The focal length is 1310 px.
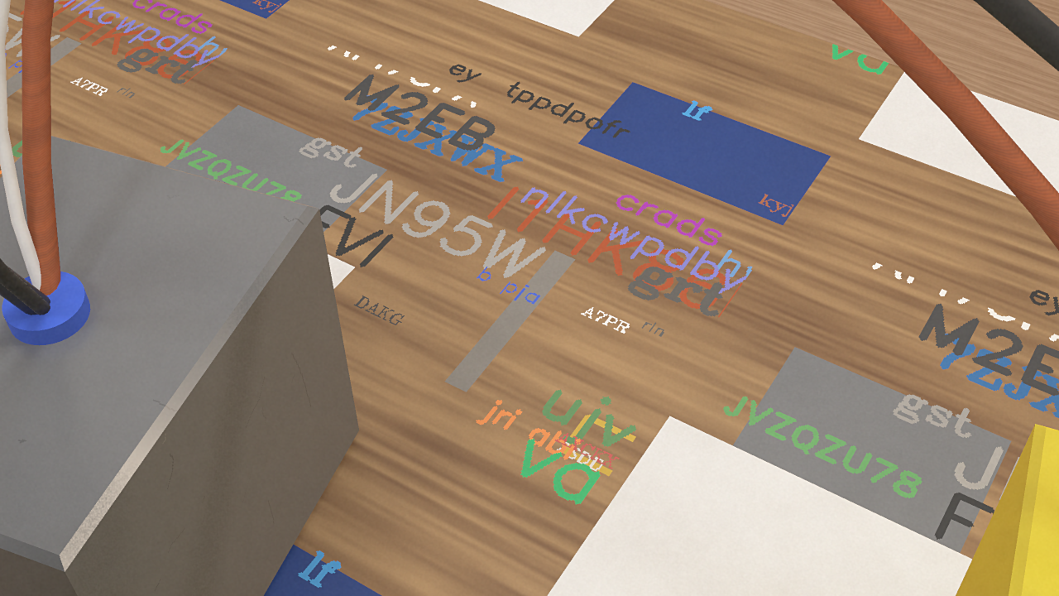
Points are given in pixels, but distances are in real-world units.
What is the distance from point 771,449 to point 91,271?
20.1cm

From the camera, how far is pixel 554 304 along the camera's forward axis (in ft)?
1.413

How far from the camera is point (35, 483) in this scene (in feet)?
0.883

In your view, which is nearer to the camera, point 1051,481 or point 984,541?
point 1051,481

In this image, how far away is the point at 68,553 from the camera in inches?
10.20

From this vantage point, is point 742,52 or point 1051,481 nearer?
point 1051,481

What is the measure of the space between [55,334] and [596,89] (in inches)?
10.43

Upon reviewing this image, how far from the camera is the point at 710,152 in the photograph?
0.480 m

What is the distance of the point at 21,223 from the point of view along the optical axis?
0.967 ft

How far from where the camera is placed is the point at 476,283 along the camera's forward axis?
43.7cm

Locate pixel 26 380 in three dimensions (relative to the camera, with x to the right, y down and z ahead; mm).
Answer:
(-111, 18, 287)

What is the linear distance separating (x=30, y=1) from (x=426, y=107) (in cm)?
21.3

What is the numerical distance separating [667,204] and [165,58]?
0.694 ft

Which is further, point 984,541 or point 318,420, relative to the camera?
point 318,420

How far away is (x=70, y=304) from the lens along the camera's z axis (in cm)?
29.6

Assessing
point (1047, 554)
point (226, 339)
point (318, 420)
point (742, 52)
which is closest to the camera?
point (1047, 554)

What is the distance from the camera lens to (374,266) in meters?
0.443

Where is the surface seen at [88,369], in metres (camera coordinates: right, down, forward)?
(-0.098, 0.016, 0.289)

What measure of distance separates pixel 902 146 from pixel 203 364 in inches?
11.46

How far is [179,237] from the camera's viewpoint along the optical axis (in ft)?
1.038

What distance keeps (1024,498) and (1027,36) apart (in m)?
0.160

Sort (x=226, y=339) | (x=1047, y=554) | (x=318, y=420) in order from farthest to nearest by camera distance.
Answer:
(x=318, y=420) > (x=226, y=339) > (x=1047, y=554)

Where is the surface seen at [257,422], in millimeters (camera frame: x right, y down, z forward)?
(-67, 31, 325)
